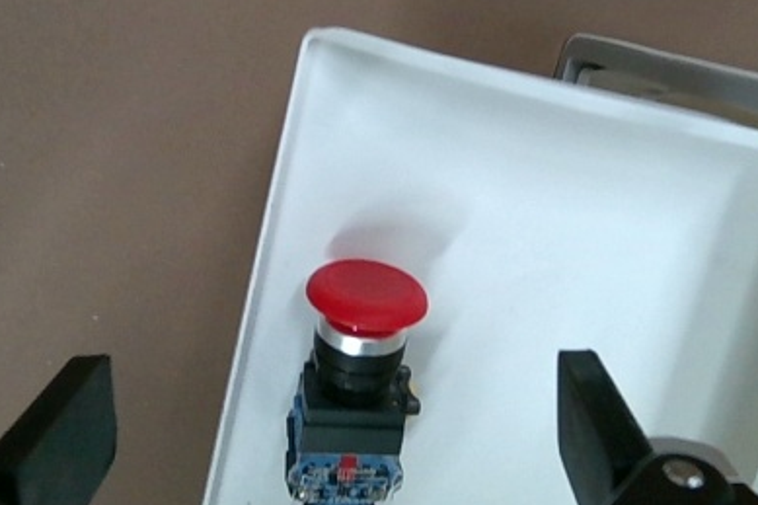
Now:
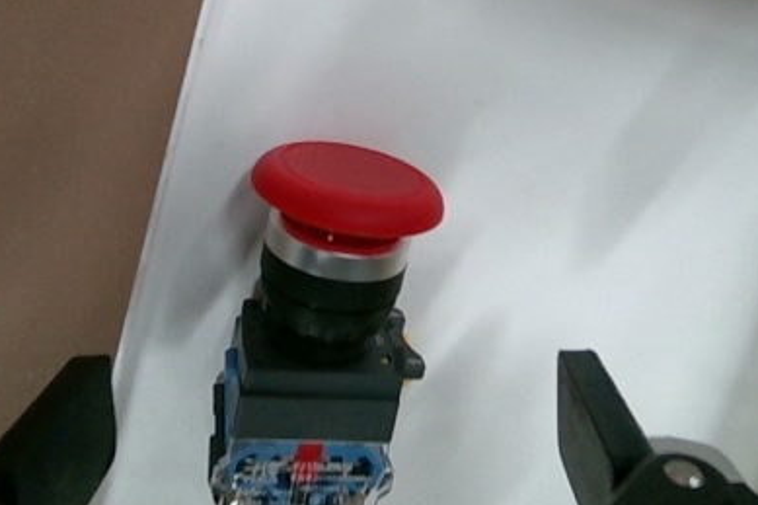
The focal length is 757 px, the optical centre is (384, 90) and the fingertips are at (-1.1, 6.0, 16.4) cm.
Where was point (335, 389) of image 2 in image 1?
[363, 422]
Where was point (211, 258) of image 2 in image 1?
[282, 336]
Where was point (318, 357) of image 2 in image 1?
[351, 402]
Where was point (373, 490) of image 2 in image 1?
[390, 486]
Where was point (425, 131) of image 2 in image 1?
[420, 248]
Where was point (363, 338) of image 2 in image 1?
[379, 389]
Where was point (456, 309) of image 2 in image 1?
[447, 363]
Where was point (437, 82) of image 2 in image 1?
[426, 217]
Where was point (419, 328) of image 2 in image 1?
[422, 377]
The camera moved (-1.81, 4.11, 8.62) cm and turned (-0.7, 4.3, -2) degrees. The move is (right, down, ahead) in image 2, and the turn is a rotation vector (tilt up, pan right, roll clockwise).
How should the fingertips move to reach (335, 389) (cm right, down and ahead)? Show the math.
Same point in image 1: (363, 422)
Lens distortion: small
Corrected for the turn = (363, 422) rotated by (0.7, -4.3, 2) degrees = (295, 411)
Shift in x = 295 − 335 = -40 px
Pixels from centre = 295 − 384 = -89 px
Depth = (focal length × move right − pixels from centre × move ahead) / shift = (757 × (-1.81) − (-89) × 8.62) / (-40) = (-1370.17 − (-767.18)) / (-40) = -602.99 / (-40) = 15.1 cm
Right of the camera = (x − centre x) × depth / focal length = (335 − 384) × 15.1 / 757 = -1.0 cm
Down from the camera = (y − centre y) × depth / focal length = (389 − 90) × 15.1 / 757 = 6.0 cm
Offset = (right, down, depth) − fingertips = (-1.0, 6.0, 15.1) − (-1.1, 6.0, 16.4) = (0.1, 0.0, -1.3) cm
Between the fingers? yes
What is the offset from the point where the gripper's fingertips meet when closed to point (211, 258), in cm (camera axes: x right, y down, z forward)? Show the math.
Same point in image 1: (282, 336)
Lens distortion: small
Corrected for the turn = (282, 336) rotated by (0.7, -4.3, 2) degrees = (215, 324)
Shift in y = 324 − 258 = 66 px
Pixels from centre = 324 − 90 = 234 px
Depth = (focal length × move down − pixels from centre × move ahead) / shift = (757 × 4.11 − 234 × 8.62) / 66 = (3111.27 − 2017.08) / 66 = 1094.19 / 66 = 16.6 cm
Right of the camera = (x − centre x) × depth / focal length = (211 − 384) × 16.6 / 757 = -3.8 cm
Down from the camera = (y − centre y) × depth / focal length = (258 − 90) × 16.6 / 757 = 3.7 cm
Offset = (right, down, depth) − fingertips = (-3.8, 3.7, 16.6) − (-1.1, 6.0, 16.4) = (-2.7, -2.3, 0.2) cm
Between the fingers? no
